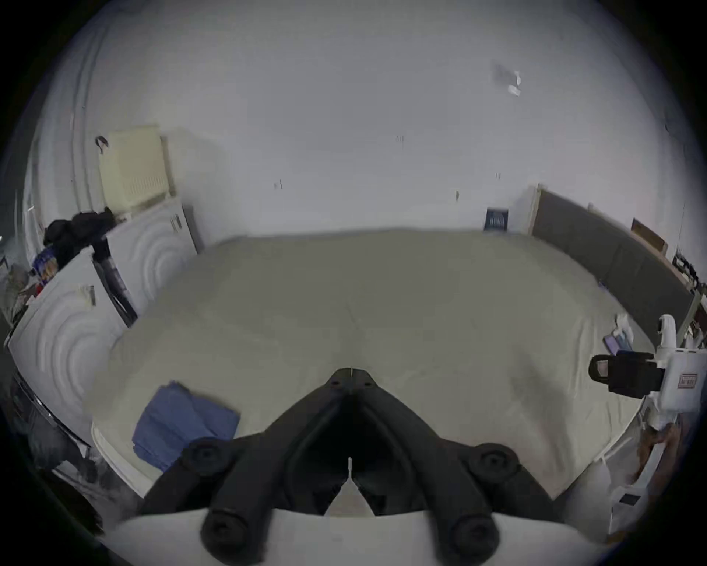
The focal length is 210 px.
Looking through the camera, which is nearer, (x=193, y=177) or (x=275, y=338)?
(x=275, y=338)

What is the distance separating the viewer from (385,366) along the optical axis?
1.300 feet

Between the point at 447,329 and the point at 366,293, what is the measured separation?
9.61 inches

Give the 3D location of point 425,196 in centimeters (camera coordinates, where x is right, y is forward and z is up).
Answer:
(38.5, 102.0, 46.9)

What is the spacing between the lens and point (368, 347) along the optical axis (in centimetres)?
43.6

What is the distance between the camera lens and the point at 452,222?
1093mm

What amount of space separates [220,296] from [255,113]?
93.4 centimetres

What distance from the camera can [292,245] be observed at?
939 millimetres

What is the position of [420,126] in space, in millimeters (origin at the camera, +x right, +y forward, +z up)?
(333, 820, 788)

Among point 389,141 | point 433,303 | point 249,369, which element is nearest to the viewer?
point 249,369

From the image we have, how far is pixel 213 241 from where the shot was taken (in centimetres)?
114.0

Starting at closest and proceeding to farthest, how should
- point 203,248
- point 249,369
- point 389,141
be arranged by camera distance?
1. point 249,369
2. point 389,141
3. point 203,248

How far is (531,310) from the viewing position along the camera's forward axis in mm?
487

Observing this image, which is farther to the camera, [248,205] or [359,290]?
[248,205]

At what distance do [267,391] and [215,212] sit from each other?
1158mm

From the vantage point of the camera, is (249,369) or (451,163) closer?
(249,369)

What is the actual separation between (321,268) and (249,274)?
272mm

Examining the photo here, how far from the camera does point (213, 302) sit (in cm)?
57.6

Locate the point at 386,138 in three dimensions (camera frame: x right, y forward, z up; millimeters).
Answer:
(161, 865, 717)

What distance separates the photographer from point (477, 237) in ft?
3.14

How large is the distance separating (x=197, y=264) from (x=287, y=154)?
27.66 inches

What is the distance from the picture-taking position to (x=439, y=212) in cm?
106.4

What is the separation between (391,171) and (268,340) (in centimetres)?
95.1
